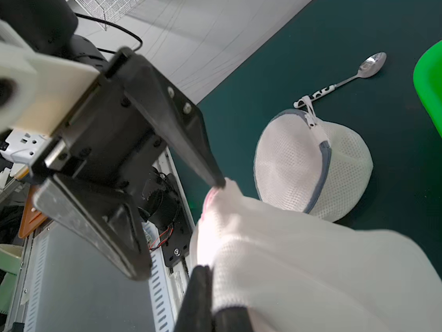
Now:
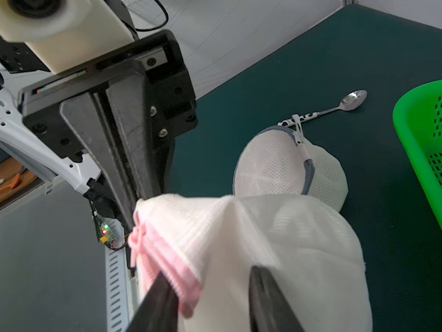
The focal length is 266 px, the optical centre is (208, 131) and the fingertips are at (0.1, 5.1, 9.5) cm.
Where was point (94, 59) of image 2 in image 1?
[71, 110]
